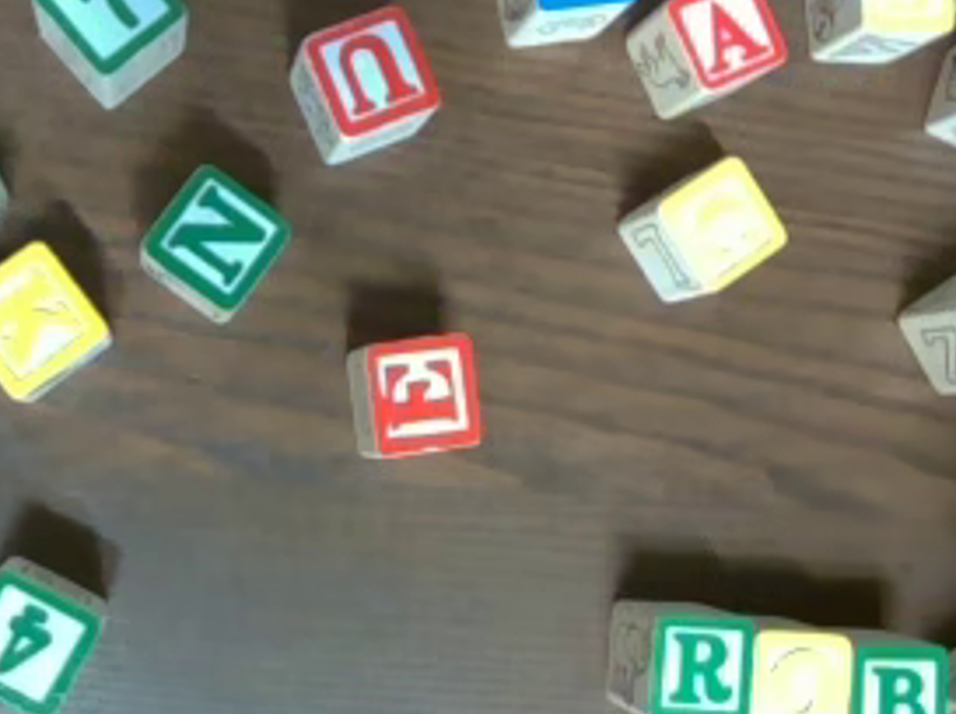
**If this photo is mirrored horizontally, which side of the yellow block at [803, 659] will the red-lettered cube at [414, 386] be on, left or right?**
Right

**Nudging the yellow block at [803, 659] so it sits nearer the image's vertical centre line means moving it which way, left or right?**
Left

